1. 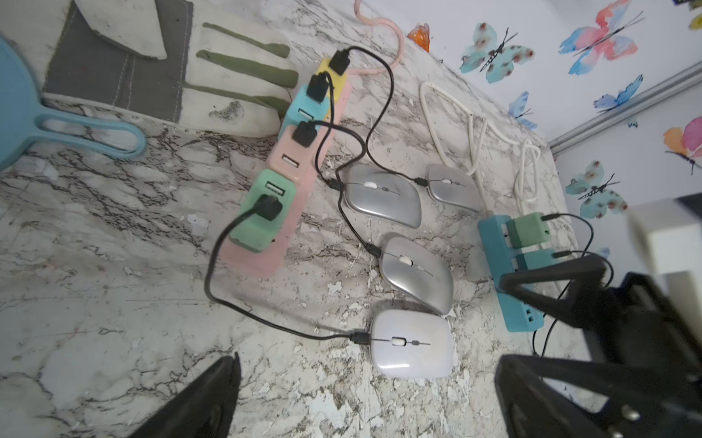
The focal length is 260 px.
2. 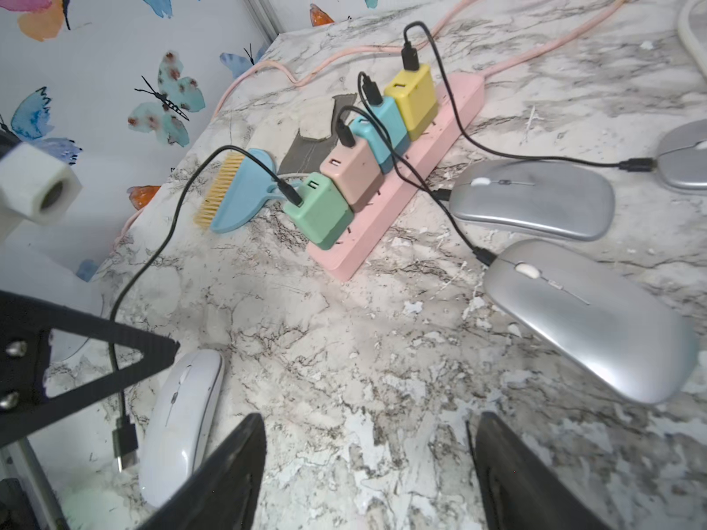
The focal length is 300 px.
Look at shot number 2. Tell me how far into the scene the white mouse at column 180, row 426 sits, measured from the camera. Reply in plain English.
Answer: Looks like 23.9 cm.
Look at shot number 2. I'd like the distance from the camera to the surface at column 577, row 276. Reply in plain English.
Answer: I'd say 18.0 cm.
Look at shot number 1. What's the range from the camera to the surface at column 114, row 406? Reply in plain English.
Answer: Somewhere near 16.1 cm.
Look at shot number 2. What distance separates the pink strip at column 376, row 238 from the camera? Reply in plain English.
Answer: Close to 26.7 cm.
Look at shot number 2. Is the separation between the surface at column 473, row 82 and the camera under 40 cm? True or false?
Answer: true
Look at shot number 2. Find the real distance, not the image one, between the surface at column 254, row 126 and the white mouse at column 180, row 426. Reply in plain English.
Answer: roughly 39.7 cm
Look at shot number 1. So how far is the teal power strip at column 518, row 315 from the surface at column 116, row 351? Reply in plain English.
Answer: About 42.7 cm, straight-line.
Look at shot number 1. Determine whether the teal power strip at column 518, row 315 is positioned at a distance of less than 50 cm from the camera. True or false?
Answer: true
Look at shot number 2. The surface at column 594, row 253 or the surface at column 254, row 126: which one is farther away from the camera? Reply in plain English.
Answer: The surface at column 254, row 126 lies farther out.
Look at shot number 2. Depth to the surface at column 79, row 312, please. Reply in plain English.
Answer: Approximately 14.0 cm.
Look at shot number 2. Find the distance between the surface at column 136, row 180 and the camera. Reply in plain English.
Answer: Close to 52.6 cm.
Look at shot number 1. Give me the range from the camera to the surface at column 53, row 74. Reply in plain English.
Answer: Approximately 19.0 cm.
